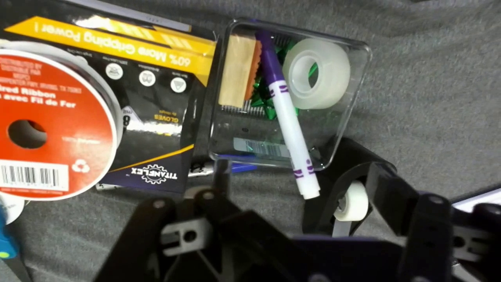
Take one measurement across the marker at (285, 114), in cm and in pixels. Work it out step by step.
Real size: about 1.5 cm
Endpoints: (277, 117), (295, 111)
Size in the image = sqrt((295 - 277)^2 + (117 - 111)^2) = 19 px
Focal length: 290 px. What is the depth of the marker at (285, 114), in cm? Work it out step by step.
Distance from the camera = focal length * real size / size in the image = 290 * 1.5 / 19 = 22.9 cm
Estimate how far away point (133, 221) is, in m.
0.100
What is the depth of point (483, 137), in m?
0.340
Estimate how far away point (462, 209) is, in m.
0.385
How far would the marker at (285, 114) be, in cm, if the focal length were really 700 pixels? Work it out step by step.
Distance from the camera = focal length * real size / size in the image = 700 * 1.5 / 19 = 55.3 cm
